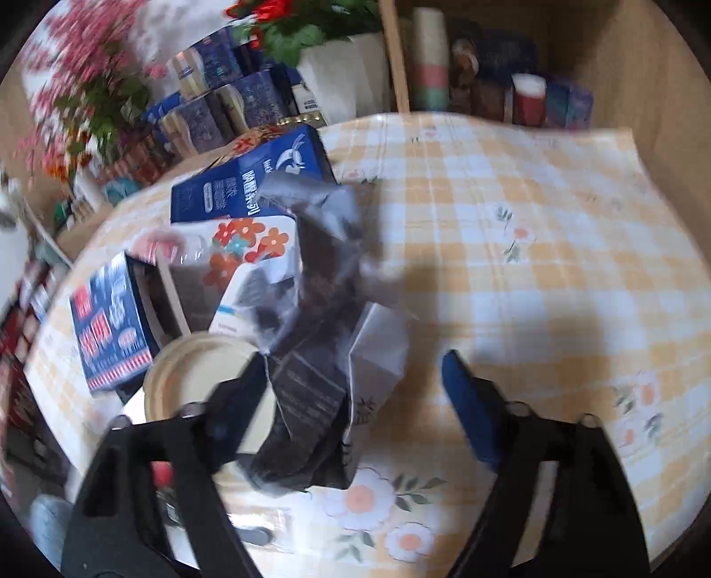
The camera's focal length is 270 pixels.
How far does the camera sit from the spot at <450, 295>? 7.1 inches.
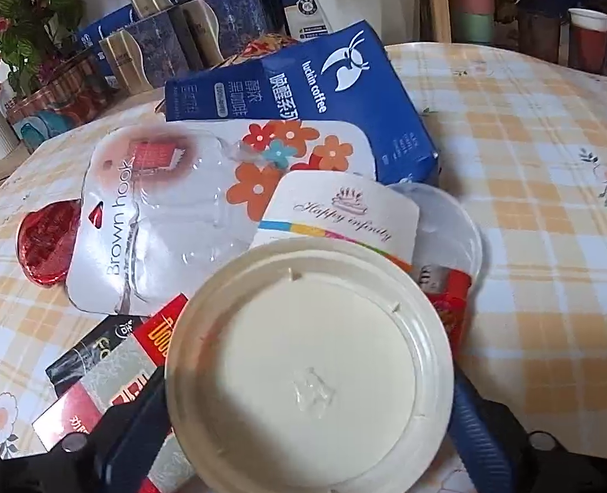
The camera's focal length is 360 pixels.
How far does the camera sit from the spot at <124, 358>? 4.7 inches.
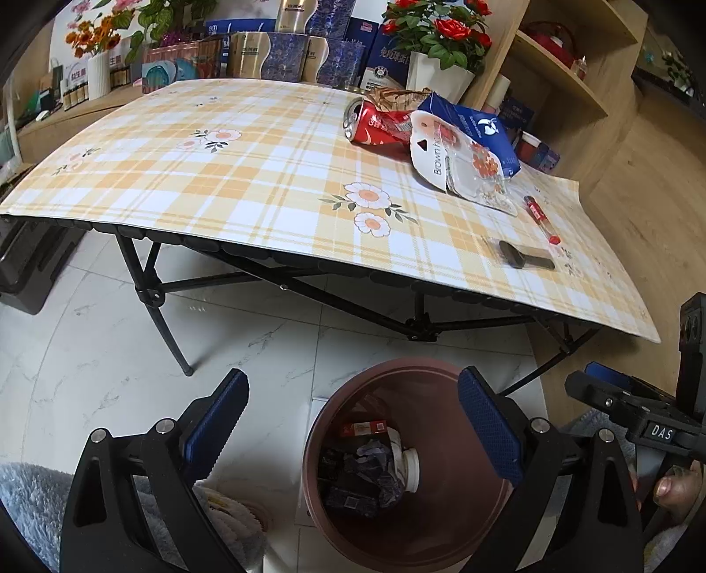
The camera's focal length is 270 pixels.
How far does the camera sit from the spot at <447, 385>? 12.8 inches.
